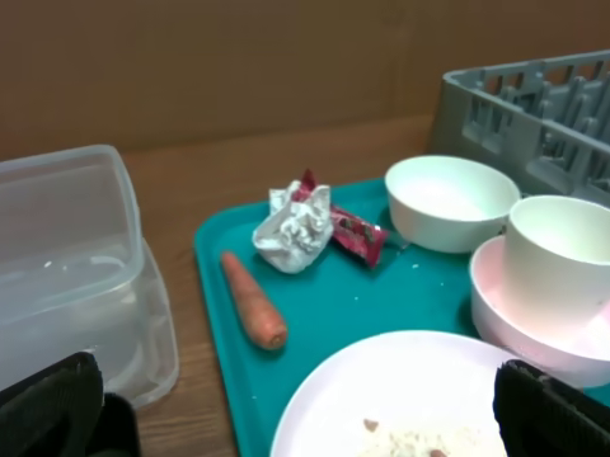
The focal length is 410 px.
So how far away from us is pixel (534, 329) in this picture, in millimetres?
282
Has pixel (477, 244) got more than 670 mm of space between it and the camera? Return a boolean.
false
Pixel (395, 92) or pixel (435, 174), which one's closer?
pixel (435, 174)
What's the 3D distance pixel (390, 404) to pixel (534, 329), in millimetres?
114
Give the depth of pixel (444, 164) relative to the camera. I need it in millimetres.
429
